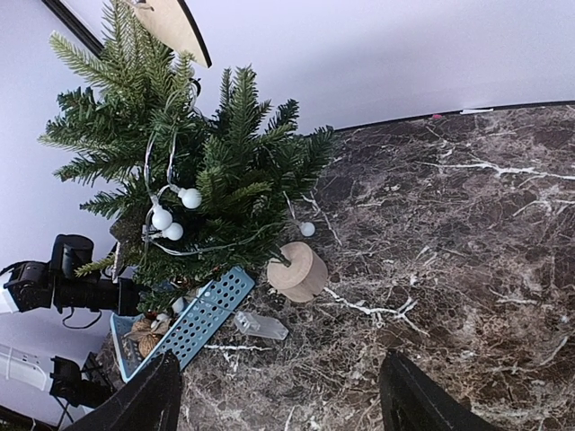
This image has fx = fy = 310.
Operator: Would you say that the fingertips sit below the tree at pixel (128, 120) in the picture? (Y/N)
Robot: Y.
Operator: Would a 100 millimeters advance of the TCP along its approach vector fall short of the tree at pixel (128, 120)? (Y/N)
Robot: Y.
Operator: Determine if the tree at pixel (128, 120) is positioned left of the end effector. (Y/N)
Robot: Y.
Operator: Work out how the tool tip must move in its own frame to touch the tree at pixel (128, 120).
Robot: 123 millimeters left; 62 millimeters up; 170 millimeters forward.
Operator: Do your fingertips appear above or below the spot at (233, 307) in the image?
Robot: Below.
